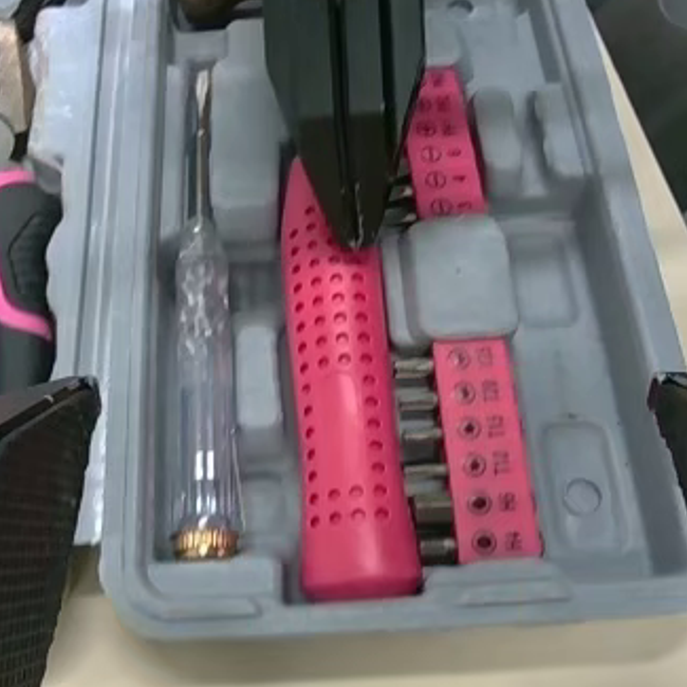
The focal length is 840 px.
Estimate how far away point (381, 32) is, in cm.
16.3
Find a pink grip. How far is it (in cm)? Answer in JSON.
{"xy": [360, 548], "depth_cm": 15.1}
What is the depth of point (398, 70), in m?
0.163
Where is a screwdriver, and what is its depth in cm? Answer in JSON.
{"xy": [203, 529], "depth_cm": 16.1}
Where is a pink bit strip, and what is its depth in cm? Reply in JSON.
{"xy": [15, 318], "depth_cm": 18.2}
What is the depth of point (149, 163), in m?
0.197
